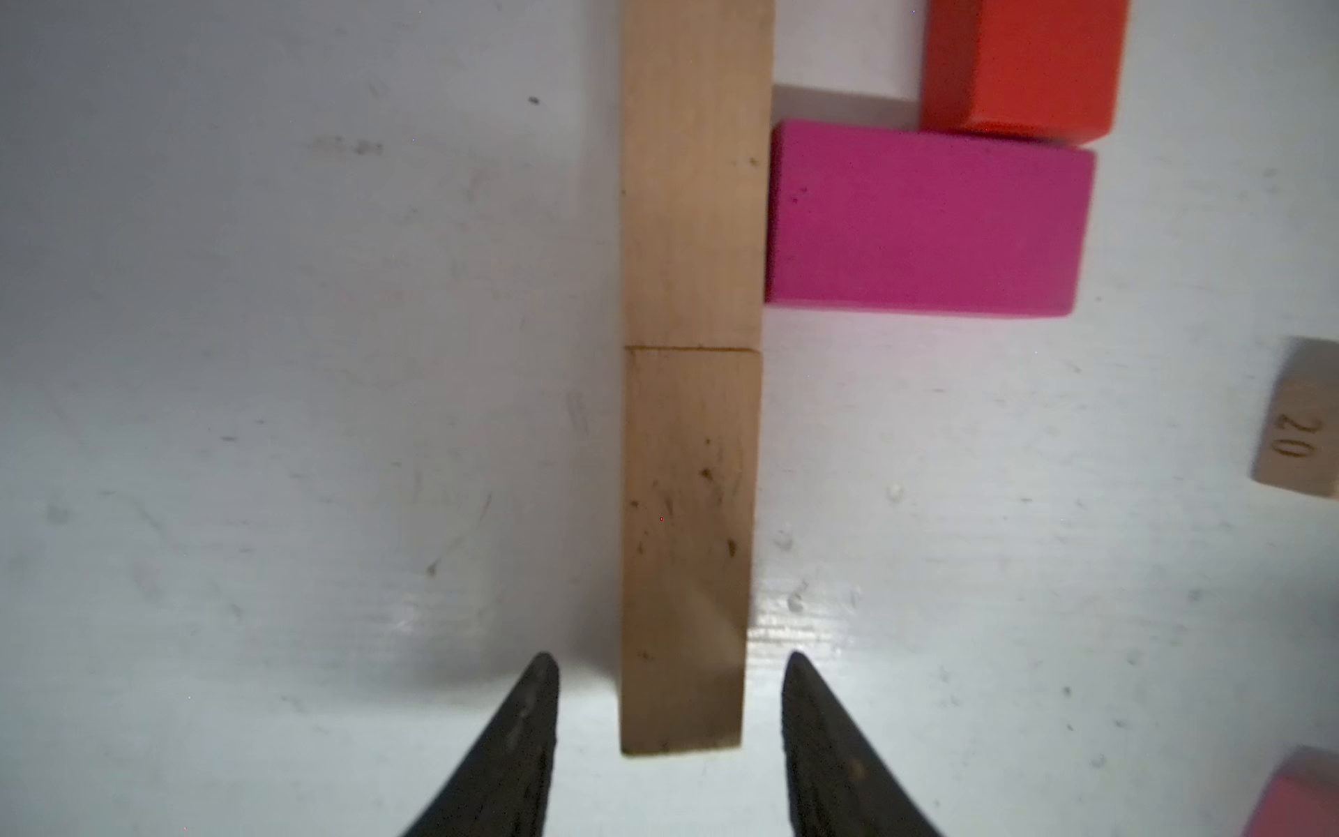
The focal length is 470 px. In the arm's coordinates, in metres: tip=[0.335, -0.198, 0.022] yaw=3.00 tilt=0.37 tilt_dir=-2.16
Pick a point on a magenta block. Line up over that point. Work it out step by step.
Magenta block: at (913, 222)
Where the gripper would land: (666, 675)
Error right in the picture ~ 0.044 m
Error up in the picture ~ 0.081 m
Picture right, in the arm's axes = (cos(yaw), sin(yaw)) = (cos(3.00), sin(3.00)) = (-0.990, 0.141)
Picture up, in the arm's axes = (-sin(yaw), cos(yaw)) = (-0.141, -0.990)
Move = error right * picture right + error up * picture up = 0.044 * (-0.990, 0.141) + 0.081 * (-0.141, -0.990) = (-0.055, -0.074) m
Goal = tip + move = (0.335, -0.198) + (-0.055, -0.074) = (0.280, -0.272) m
Distance to move = sqrt((-0.055)**2 + (-0.074)**2) = 0.092 m
Already lined up (within 0.02 m)? 0.092 >= 0.02, so no
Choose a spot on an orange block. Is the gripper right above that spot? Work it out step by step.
Orange block: at (1020, 59)
Where the gripper would land: (666, 675)
Error right in the picture ~ 0.062 m
Error up in the picture ~ 0.107 m
Picture right, in the arm's axes = (cos(yaw), sin(yaw)) = (cos(3.00), sin(3.00)) = (-0.990, 0.141)
Picture up, in the arm's axes = (-sin(yaw), cos(yaw)) = (-0.141, -0.990)
Move = error right * picture right + error up * picture up = 0.062 * (-0.990, 0.141) + 0.107 * (-0.141, -0.990) = (-0.076, -0.097) m
Goal = tip + move = (0.335, -0.198) + (-0.076, -0.097) = (0.259, -0.295) m
Distance to move = sqrt((-0.076)**2 + (-0.097)**2) = 0.123 m
Lined up (within 0.02 m)? 0.123 >= 0.02, so no
